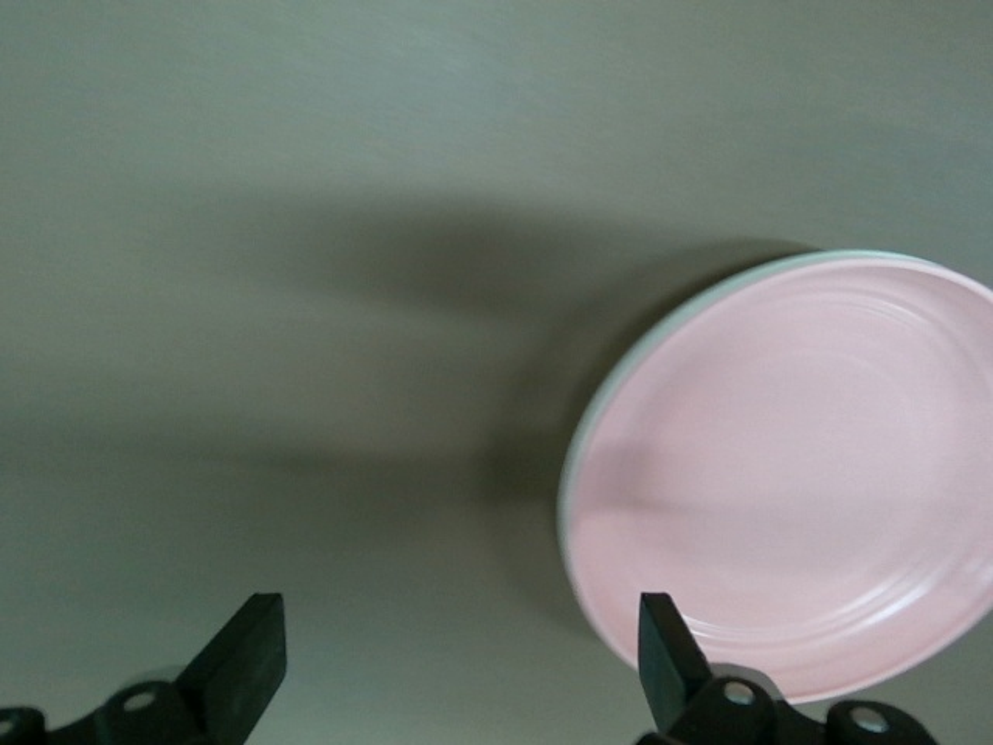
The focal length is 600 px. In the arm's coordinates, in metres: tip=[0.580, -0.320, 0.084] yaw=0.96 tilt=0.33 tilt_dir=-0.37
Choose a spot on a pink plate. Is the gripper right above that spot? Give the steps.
Pink plate: at (781, 461)
Where the gripper would land: (457, 445)
Offset right in the picture ≈ 0.136 m
Offset up in the picture ≈ -0.013 m
Picture right, in the arm's axes = (cos(yaw), sin(yaw)) = (cos(0.96), sin(0.96)) = (0.574, 0.819)
Picture up, in the arm's axes = (-sin(yaw), cos(yaw)) = (-0.819, 0.574)
Move = offset right · picture right + offset up · picture up = 0.136 · (0.574, 0.819) + (-0.013) · (-0.819, 0.574) = (0.089, 0.104) m
New position = tip + move = (0.580, -0.320) + (0.089, 0.104) = (0.669, -0.216) m
Length of the move = √(0.089² + 0.104²) = 0.137 m
Lined up (within 0.02 m)? 0.137 ≥ 0.02, so no
